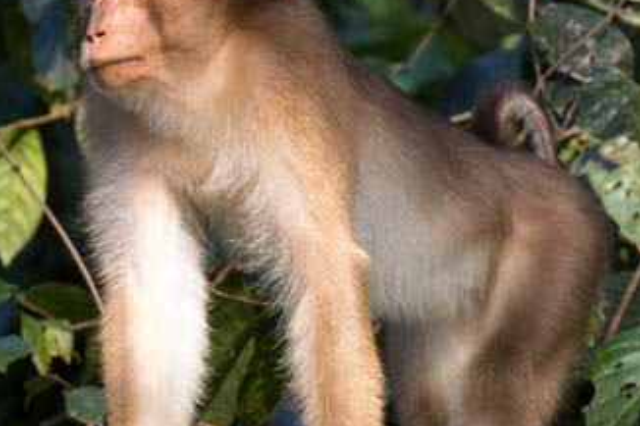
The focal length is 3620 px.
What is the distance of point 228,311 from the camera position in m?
8.14

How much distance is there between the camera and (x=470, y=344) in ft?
26.5

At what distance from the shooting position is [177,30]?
7487mm

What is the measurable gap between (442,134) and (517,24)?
1015 mm

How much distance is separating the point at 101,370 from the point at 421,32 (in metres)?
3.76

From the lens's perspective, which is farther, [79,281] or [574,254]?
[79,281]

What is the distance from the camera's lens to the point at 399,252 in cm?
793

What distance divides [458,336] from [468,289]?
14cm

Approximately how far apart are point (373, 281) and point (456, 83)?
1.71 meters

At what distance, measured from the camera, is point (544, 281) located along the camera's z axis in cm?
789

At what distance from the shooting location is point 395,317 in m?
8.17

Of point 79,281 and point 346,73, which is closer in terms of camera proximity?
point 346,73

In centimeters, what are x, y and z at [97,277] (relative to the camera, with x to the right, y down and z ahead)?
(-49, 14, 794)

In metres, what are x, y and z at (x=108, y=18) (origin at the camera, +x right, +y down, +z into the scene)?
(-0.43, -0.40, 7.39)

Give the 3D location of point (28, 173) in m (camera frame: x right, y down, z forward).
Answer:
(-0.69, -0.09, 8.58)

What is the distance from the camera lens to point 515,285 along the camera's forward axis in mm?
7974

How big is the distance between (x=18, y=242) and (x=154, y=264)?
3.23 feet

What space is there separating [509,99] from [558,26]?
0.54 metres

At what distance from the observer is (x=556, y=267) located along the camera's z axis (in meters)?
7.87

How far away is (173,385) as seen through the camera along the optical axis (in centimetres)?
741
